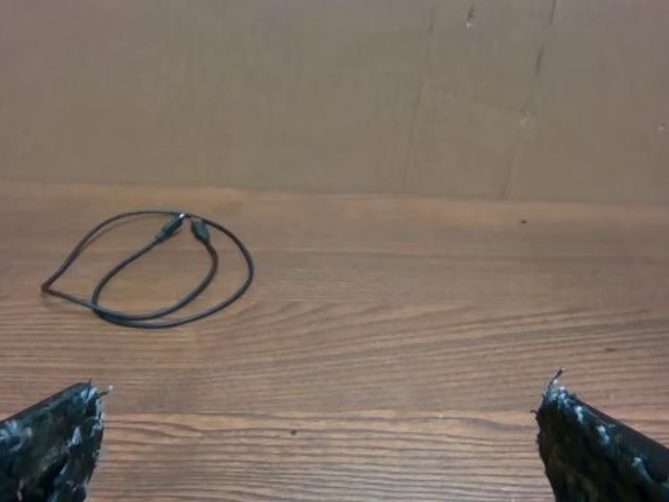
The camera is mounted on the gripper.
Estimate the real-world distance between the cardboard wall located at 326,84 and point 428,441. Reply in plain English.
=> Around 17.0 inches.
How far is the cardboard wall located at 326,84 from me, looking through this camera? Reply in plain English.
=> The cardboard wall located at 326,84 sits about 22.1 inches away.
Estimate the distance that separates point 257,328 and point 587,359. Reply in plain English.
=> approx 10.6 inches
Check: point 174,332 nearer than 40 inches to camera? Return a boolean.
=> True
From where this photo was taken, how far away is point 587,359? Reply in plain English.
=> Looks like 14.5 inches.
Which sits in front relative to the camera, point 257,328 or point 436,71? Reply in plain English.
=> Closer: point 257,328
